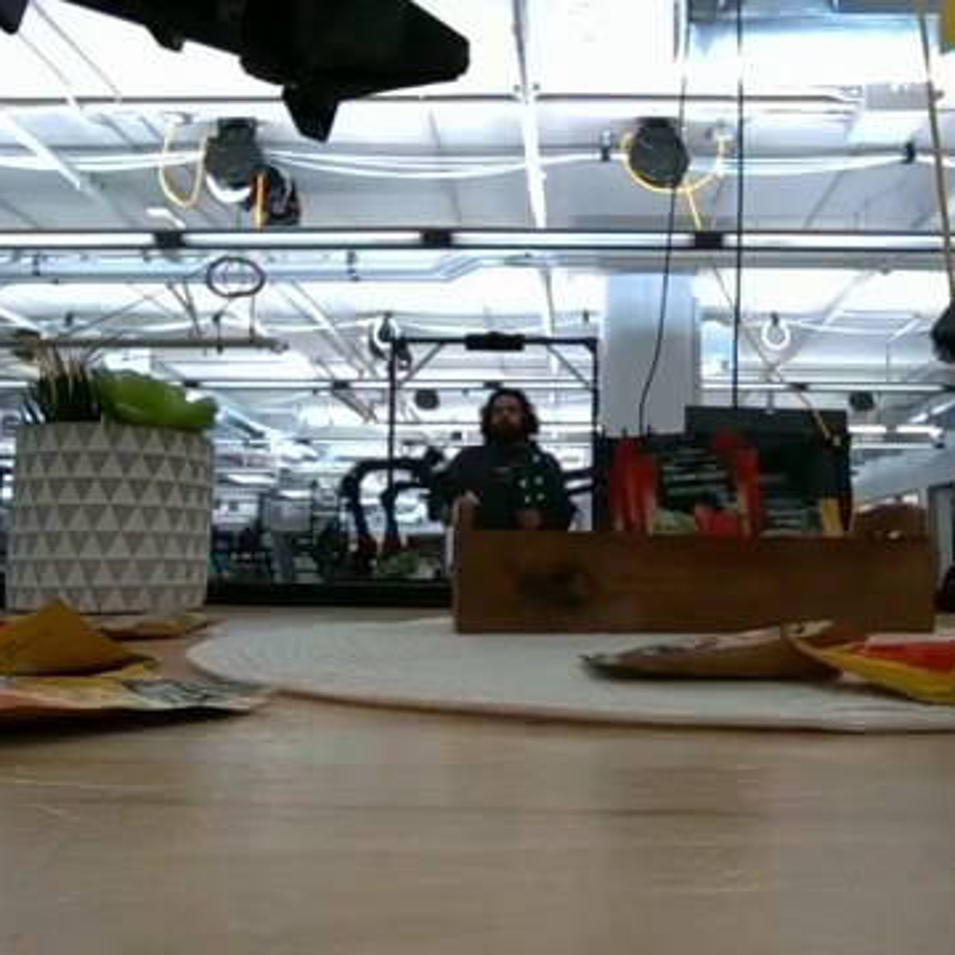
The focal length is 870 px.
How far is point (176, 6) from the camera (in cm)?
37.2
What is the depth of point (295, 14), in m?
0.351
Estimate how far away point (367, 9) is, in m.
0.376
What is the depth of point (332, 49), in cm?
37.0
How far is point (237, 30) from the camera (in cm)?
36.9
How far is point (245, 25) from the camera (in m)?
0.374
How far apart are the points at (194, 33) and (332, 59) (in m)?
0.064
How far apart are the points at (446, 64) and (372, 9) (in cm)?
3.8
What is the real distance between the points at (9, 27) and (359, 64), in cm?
15.6
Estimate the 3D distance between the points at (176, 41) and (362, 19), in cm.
9.7
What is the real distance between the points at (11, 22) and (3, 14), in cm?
0.6
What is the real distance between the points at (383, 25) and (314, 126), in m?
0.092
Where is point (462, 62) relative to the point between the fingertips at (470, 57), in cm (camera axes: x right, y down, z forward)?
-0.3, 0.6, -0.6
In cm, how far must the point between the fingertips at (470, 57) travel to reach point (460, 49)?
1.0
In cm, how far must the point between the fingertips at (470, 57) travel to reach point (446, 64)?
1.3
